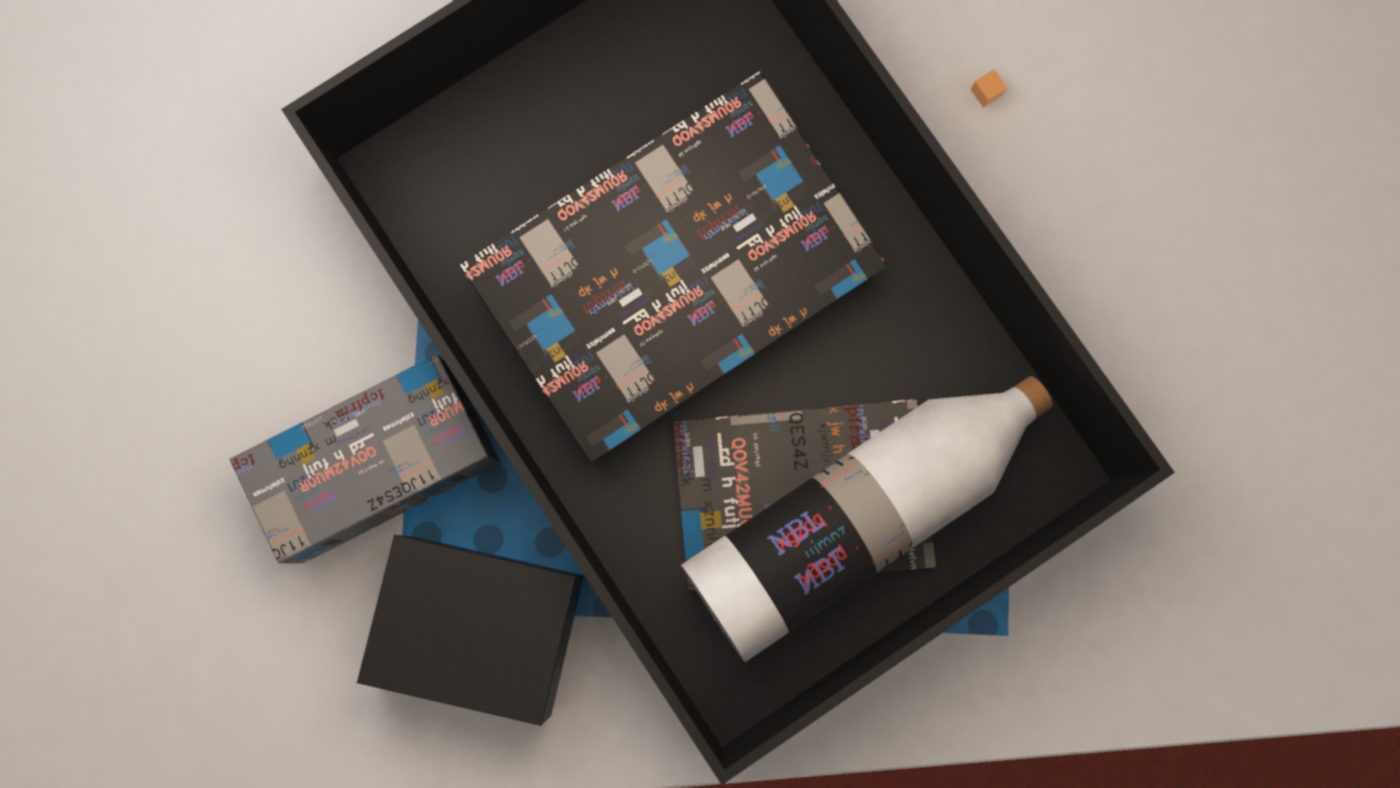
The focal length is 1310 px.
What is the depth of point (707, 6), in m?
1.130
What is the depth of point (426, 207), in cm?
110.8
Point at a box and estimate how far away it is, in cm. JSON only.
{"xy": [673, 266], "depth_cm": 103.3}
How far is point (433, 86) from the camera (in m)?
1.101
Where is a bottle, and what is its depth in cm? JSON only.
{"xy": [860, 514], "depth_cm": 97.4}
